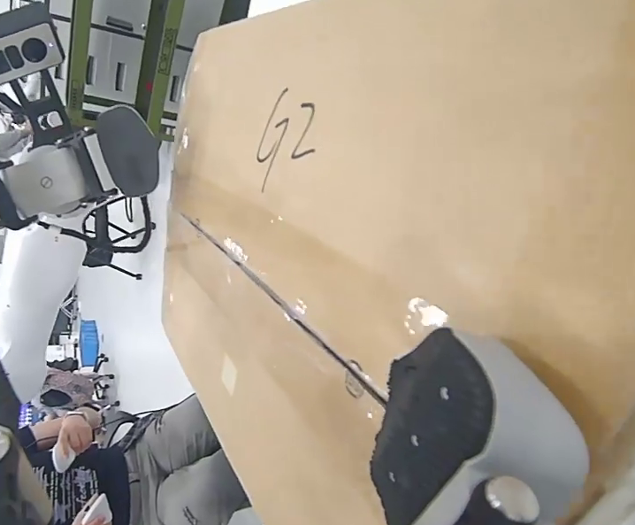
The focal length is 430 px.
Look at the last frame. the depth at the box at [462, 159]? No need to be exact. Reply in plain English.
The camera depth at the box at [462, 159] is 114 millimetres.
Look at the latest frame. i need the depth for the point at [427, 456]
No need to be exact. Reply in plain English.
From the lens, the point at [427, 456] is about 83 millimetres away.
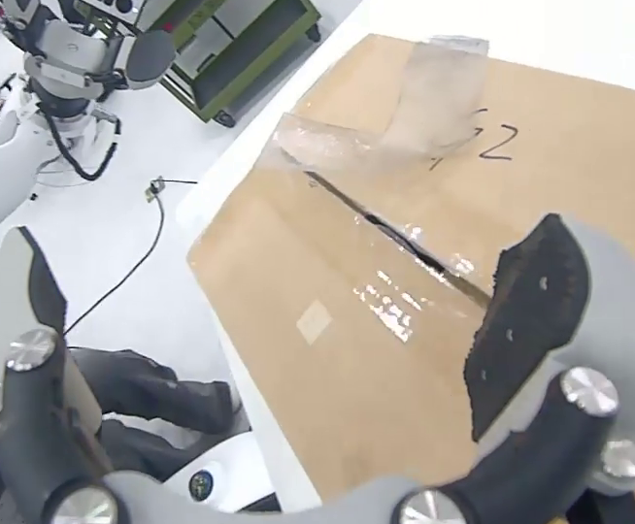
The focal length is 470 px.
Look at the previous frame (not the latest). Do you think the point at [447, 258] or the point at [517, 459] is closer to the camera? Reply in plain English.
Comparing how far the point at [447, 258] and the point at [517, 459] are from the camera, the nearer is the point at [517, 459].
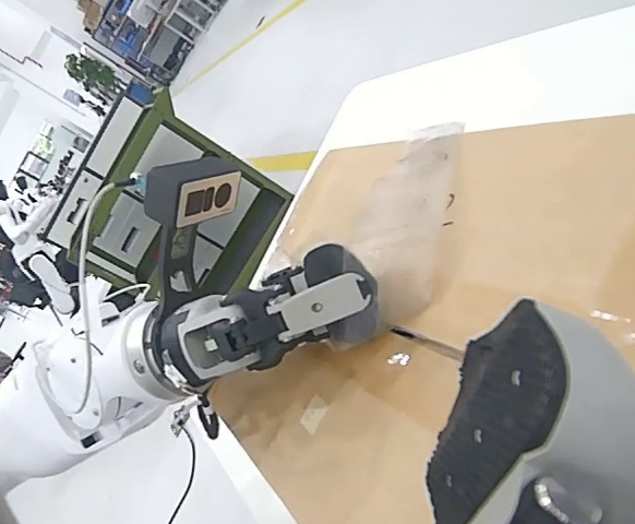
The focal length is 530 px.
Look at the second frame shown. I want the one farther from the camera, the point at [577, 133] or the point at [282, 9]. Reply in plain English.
Of the point at [577, 133] and the point at [282, 9], the more remote from the camera is the point at [282, 9].
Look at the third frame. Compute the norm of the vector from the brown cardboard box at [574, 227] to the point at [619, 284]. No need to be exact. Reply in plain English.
Measured in 3D, the distance from the brown cardboard box at [574, 227] to the point at [619, 284] is 35 millimetres.
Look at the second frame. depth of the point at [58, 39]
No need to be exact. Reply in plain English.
The point at [58, 39] is at a depth of 374 millimetres.
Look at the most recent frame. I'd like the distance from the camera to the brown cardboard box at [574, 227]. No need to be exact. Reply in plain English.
From where the picture was taken, the brown cardboard box at [574, 227] is about 235 millimetres away.
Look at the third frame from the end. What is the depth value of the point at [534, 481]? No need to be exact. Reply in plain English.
From the lens, the point at [534, 481] is about 75 millimetres away.
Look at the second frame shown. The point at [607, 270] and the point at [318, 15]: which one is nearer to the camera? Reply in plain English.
Comparing the point at [607, 270] and the point at [318, 15], the smaller distance from the camera belongs to the point at [607, 270].
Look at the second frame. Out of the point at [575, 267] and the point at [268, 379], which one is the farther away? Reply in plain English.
Comparing the point at [268, 379] and the point at [575, 267], the more distant object is the point at [268, 379].
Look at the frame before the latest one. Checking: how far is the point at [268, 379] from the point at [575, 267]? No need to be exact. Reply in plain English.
The point at [268, 379] and the point at [575, 267] sit about 222 millimetres from each other.
